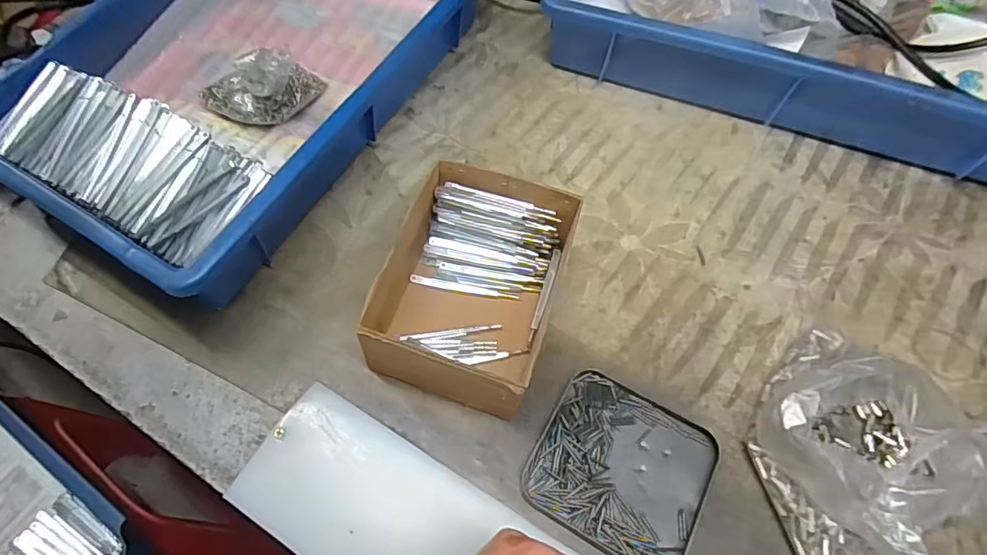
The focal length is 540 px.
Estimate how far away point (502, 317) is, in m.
0.35
